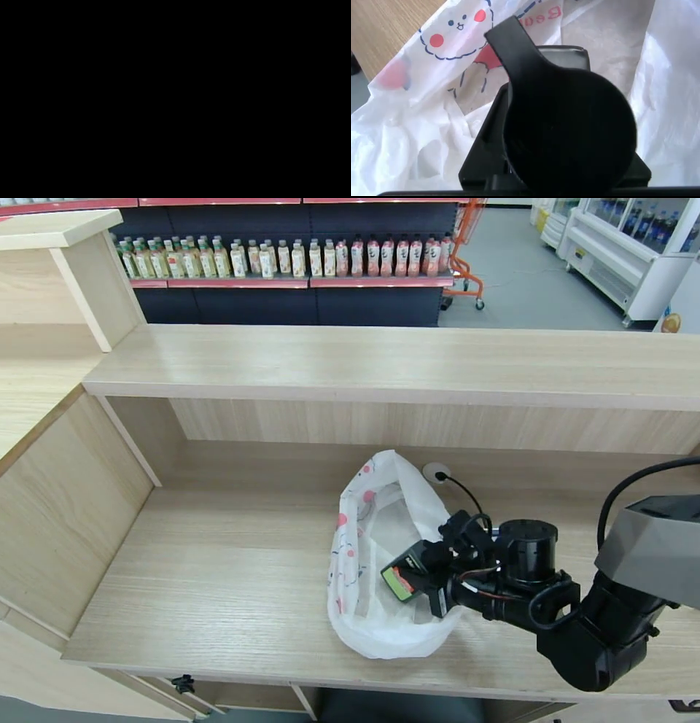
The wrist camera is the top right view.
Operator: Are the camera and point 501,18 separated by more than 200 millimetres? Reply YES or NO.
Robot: NO
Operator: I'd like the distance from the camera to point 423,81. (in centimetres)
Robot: 15.3 centimetres
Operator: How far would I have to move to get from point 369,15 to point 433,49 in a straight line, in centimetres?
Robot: 24.2 centimetres
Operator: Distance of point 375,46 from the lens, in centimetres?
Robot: 25.4 centimetres
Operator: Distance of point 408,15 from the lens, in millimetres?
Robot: 259 millimetres
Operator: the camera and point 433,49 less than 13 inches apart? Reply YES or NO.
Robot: YES
